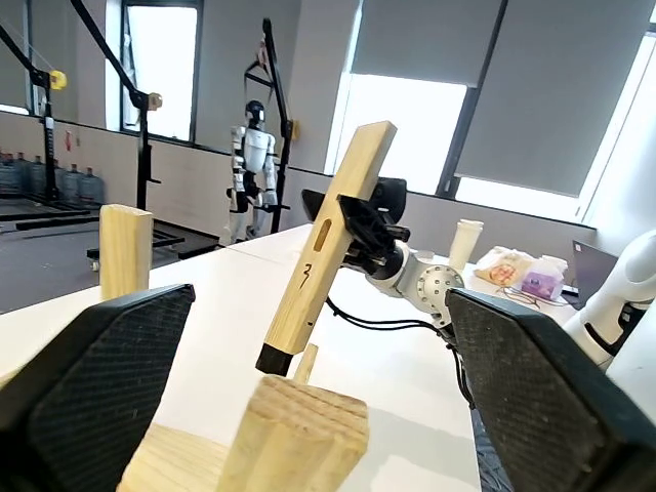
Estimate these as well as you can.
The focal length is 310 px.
The point at column 382, row 352 vs the point at column 331, row 205: is the first one farther from the camera? Reply YES or NO. Answer: YES
How long would a straight line from the point at column 382, row 352 to the point at column 119, row 476 be in cm? Digits only. Answer: 53.0
I want to know how far the point at column 561, row 367 is from the camera. (in cm) Digits only. Answer: 5.6
How far would I have to move to get from the point at column 515, row 390 to the point at column 508, row 469 in a straight line in cm? Digits only. Answer: 1.7
I want to know how far the point at column 119, row 476 is from the camera. (in cm) Digits only. Answer: 6.4
Find the distance between the point at column 515, row 390 and the camera. (in cm) Digits only. Answer: 6.5
closer one? the point at column 508, row 469 / the point at column 342, row 227 Answer: point at column 508, row 469
